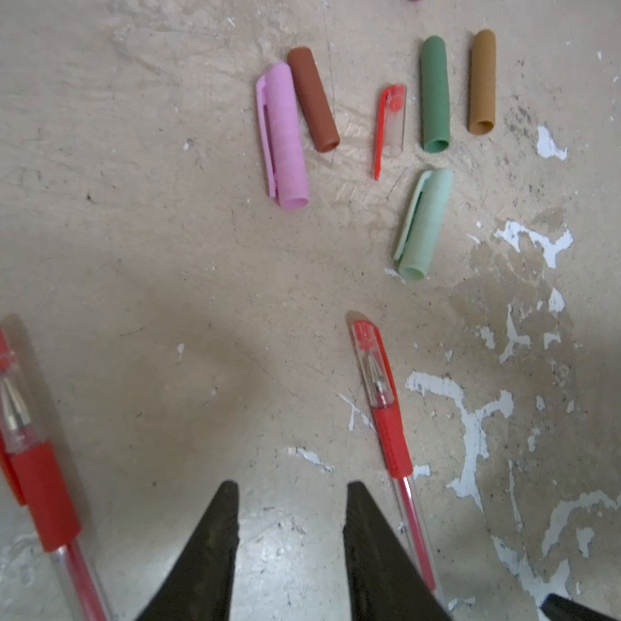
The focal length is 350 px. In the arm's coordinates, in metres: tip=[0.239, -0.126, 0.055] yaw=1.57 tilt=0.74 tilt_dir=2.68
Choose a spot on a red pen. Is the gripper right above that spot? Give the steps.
Red pen: at (16, 434)
Spot straight below the gripper: (250, 466)
Offset right in the image ≈ -0.074 m
Offset up in the image ≈ 0.017 m
Image right, in the arm's axes = (cos(yaw), sin(yaw)) = (cos(1.57), sin(1.57)) = (0.001, 1.000)
Image up, in the arm's axes = (-sin(yaw), cos(yaw)) = (-1.000, 0.001)
Move = offset right × image right + offset up × image up = -0.074 × (0.001, 1.000) + 0.017 × (-1.000, 0.001) = (-0.017, -0.074) m
New position = tip + move = (0.239, -0.126) + (-0.017, -0.074) = (0.222, -0.200) m
Distance to move = √((-0.017)² + (-0.074)²) = 0.076 m
Lined up (within 0.02 m)? 0.076 ≥ 0.02, so no
